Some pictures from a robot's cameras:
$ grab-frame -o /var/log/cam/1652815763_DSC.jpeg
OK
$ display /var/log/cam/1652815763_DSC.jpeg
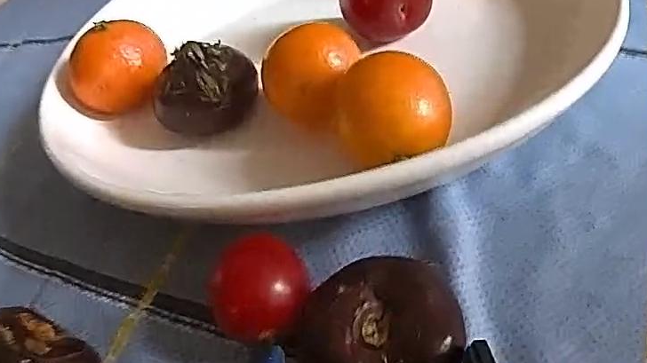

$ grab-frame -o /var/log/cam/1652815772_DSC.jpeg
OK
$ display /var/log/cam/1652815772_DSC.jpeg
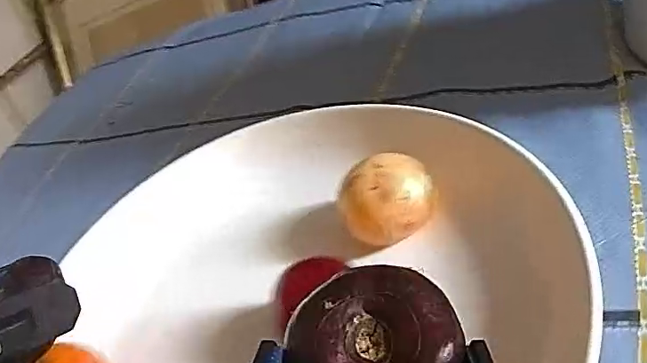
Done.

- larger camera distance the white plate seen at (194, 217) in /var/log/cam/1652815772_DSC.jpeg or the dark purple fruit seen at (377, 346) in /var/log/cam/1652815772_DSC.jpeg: white plate
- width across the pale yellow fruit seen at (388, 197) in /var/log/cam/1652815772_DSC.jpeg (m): 0.042
